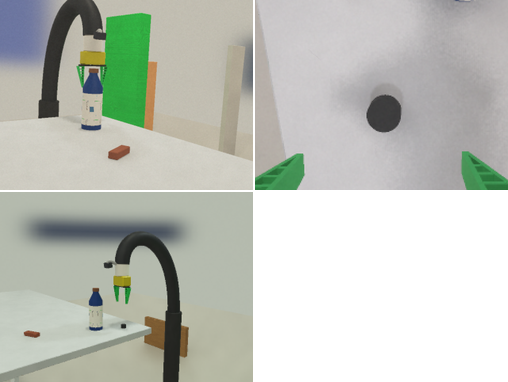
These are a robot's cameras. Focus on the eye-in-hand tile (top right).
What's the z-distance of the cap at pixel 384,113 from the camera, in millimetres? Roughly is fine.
271
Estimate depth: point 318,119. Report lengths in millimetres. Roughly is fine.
292
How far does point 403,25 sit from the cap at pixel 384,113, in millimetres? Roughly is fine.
66
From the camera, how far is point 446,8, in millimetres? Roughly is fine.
267
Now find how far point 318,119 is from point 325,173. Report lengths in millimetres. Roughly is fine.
43
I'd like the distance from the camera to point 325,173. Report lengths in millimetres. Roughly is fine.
301
